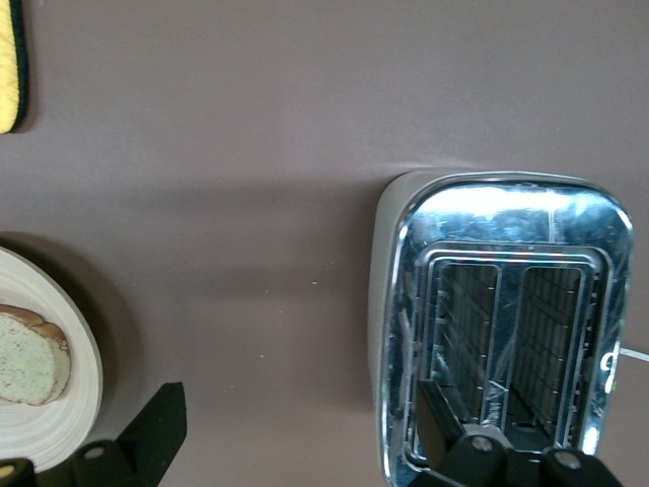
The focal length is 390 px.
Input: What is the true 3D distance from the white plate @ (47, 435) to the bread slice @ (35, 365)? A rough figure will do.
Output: approx. 98 mm
